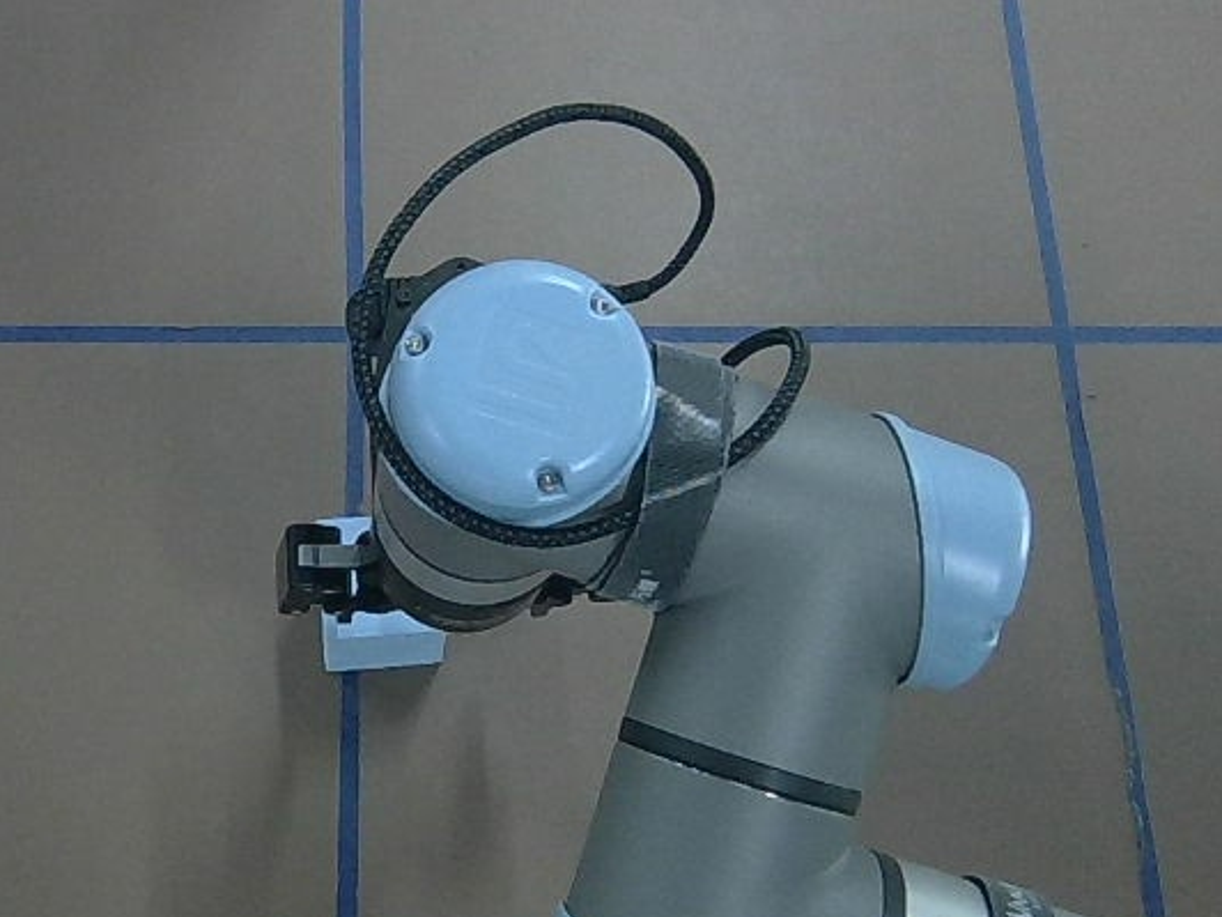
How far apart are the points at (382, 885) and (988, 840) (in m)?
0.303
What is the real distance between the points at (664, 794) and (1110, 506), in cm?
50.8
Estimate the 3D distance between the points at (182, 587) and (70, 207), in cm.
24.3
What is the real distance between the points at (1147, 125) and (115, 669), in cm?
67.9
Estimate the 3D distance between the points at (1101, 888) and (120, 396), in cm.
56.8
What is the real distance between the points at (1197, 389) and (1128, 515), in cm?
9.4
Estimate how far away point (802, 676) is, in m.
0.462
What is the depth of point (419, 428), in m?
0.448
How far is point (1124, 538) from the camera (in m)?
0.860
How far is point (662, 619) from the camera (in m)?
0.486
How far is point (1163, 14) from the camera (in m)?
0.984
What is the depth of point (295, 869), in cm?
79.4
